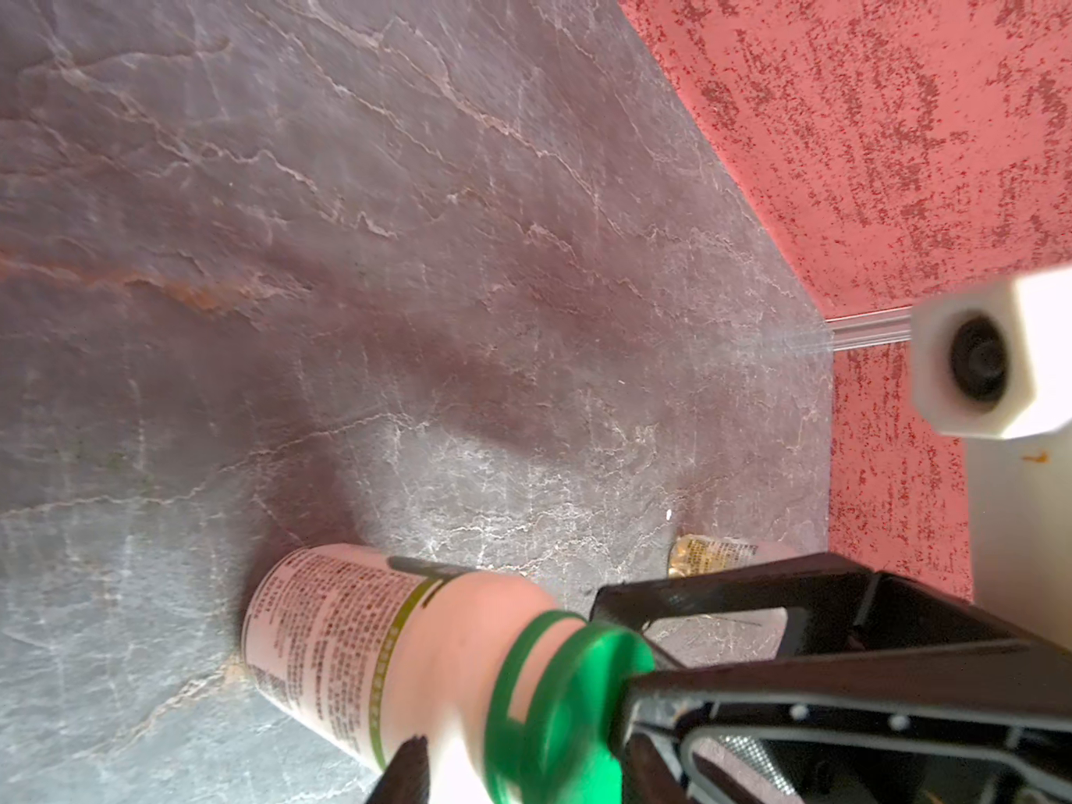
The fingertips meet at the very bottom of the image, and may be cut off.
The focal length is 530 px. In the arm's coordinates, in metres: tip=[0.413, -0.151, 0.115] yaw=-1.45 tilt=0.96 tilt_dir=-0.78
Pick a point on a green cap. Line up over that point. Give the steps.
Green cap: pixel (561, 731)
Where the gripper would land: (521, 770)
Error right in the image: about 0.005 m
Error up in the image: about 0.006 m
Image right, in the arm's axes = (cos(yaw), sin(yaw)) = (cos(-1.45), sin(-1.45)) = (0.121, -0.993)
Image up, in the arm's axes = (-sin(yaw), cos(yaw)) = (0.993, 0.121)
Move = error right * image right + error up * image up = 0.005 * (0.121, -0.993) + 0.006 * (0.993, 0.121) = (0.007, -0.004) m
Target = tip + move = (0.413, -0.151) + (0.007, -0.004) = (0.420, -0.155) m
Distance to move = sqrt(0.007^2 + (-0.004)^2) = 0.008 m
Already lined up (within 0.02 m)? 0.008 < 0.02, so yes
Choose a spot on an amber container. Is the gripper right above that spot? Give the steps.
Amber container: pixel (705, 555)
Where the gripper would land: (521, 770)
Error right in the image: about 0.267 m
Error up in the image: about 0.012 m
Image right, in the arm's axes = (cos(yaw), sin(yaw)) = (cos(-1.45), sin(-1.45)) = (0.121, -0.993)
Image up, in the arm's axes = (-sin(yaw), cos(yaw)) = (0.993, 0.121)
Move = error right * image right + error up * image up = 0.267 * (0.121, -0.993) + 0.012 * (0.993, 0.121) = (0.044, -0.264) m
Target = tip + move = (0.413, -0.151) + (0.044, -0.264) = (0.457, -0.415) m
Distance to move = sqrt(0.044^2 + (-0.264)^2) = 0.268 m
Lined up (within 0.02 m)? 0.268 >= 0.02, so no
